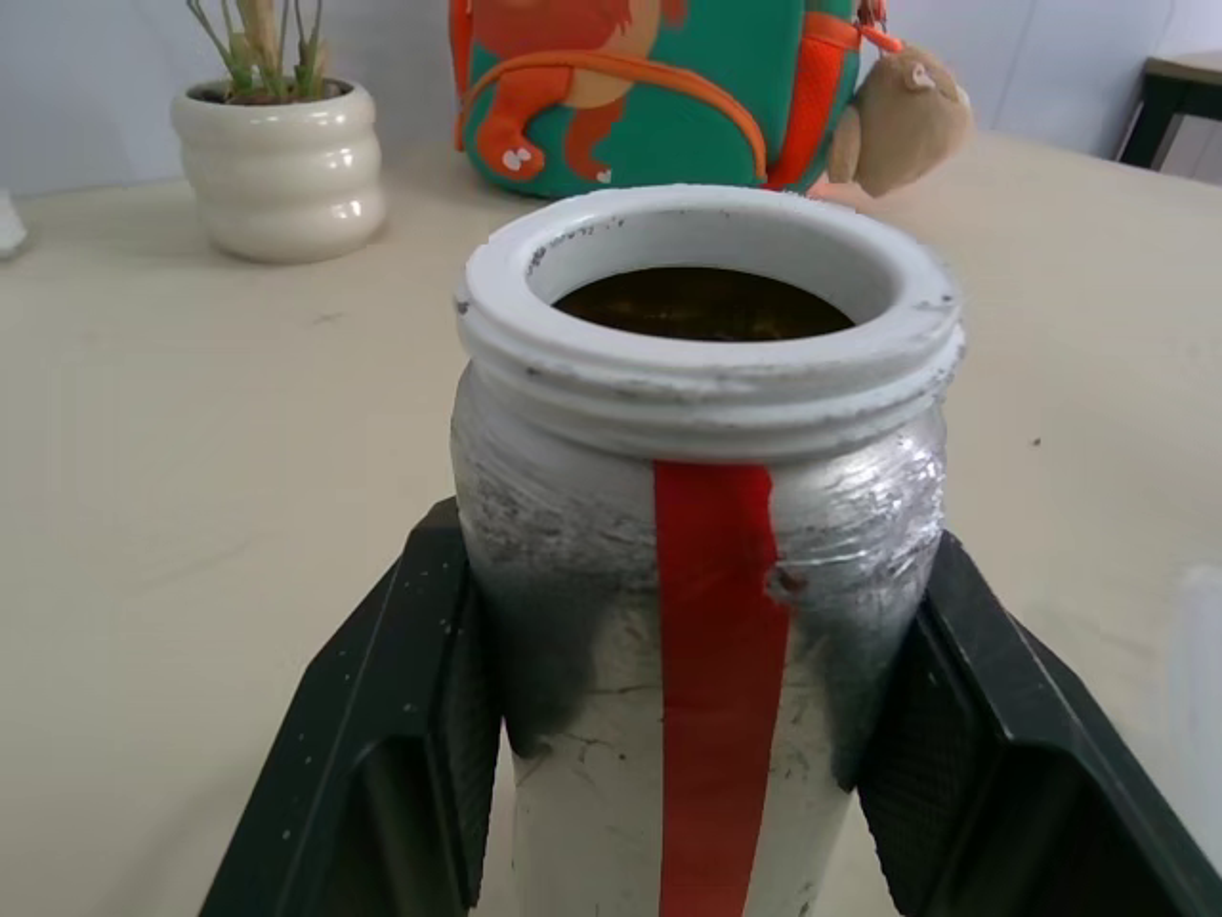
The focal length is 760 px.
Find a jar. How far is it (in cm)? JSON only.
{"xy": [701, 520], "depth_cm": 5.6}
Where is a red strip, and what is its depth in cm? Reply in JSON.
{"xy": [722, 629], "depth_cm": 5.9}
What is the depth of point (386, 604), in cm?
6.9
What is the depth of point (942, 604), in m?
0.068
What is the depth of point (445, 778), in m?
0.061
